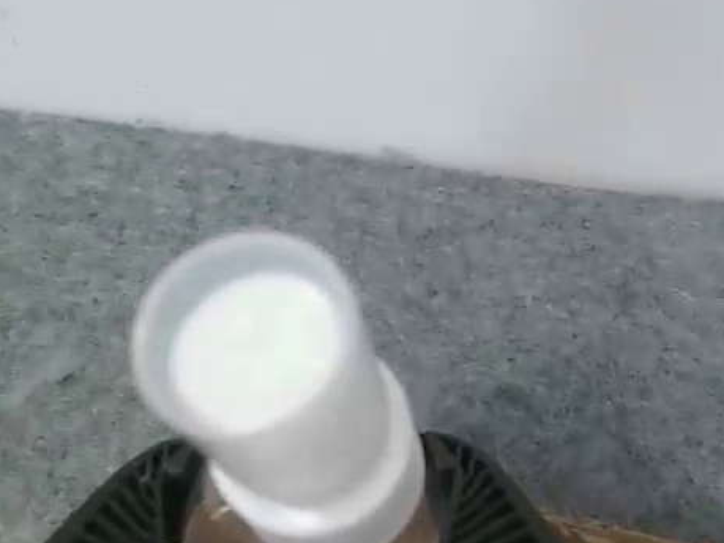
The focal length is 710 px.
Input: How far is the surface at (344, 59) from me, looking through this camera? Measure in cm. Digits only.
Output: 29.9
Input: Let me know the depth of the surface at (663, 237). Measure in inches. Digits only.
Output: 13.1
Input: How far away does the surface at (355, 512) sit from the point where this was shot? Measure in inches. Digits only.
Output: 4.2
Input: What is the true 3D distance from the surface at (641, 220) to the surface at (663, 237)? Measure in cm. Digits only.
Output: 1.3
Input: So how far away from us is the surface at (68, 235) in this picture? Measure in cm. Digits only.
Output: 30.5
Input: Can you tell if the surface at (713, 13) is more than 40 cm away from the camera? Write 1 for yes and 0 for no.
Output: 0
